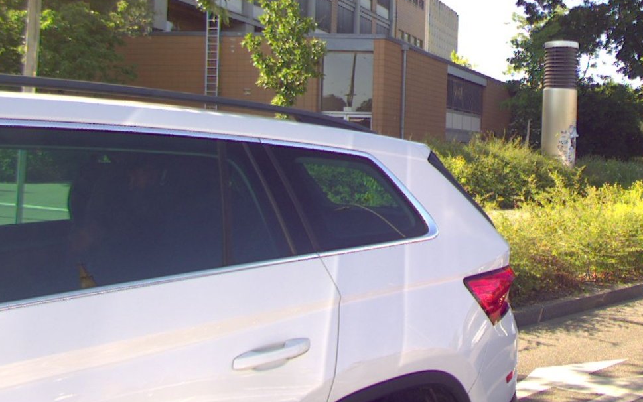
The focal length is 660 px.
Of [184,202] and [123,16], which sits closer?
[184,202]

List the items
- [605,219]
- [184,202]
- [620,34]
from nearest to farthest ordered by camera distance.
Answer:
[184,202]
[605,219]
[620,34]

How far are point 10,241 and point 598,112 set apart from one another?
131 feet

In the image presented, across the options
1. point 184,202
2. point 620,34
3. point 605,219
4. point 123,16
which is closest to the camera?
point 184,202

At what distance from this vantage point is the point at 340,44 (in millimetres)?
23137

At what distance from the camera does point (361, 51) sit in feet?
77.5

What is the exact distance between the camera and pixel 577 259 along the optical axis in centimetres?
667

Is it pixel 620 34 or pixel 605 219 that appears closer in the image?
pixel 605 219

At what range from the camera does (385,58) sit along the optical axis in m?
22.6

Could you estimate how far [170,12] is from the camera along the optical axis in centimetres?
3285

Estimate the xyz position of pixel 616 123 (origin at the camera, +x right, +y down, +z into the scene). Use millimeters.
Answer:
(18628, -4692, 39282)

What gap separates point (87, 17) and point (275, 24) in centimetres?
728

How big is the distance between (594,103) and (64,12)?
97.0 ft

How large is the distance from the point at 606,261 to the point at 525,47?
15957mm

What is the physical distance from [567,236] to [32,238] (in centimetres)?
600

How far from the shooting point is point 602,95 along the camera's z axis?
1561 inches

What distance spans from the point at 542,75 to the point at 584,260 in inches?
584

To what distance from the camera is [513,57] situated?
2157 cm

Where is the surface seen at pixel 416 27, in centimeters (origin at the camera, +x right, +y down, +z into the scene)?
(867, -1515, 5842)

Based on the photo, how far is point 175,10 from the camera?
32.4 m

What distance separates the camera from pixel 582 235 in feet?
24.3

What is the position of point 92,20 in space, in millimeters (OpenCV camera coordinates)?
(-7106, -5547, 21888)
